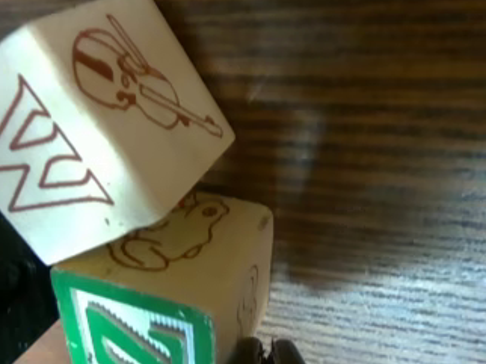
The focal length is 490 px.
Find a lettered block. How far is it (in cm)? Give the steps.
Position in the image: (79, 120)
Endpoints: (19, 30), (160, 218)
Apparent span = sqrt((160 - 19)^2 + (218 - 30)^2) = 235 px
Physical span ≈ 2.9 cm
Distance = focal length * physical span / apparent span = 490 * 2.9 / 235 = 6.0 cm
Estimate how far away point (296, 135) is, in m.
0.089
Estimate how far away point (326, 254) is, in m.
0.101
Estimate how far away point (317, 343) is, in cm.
11.4
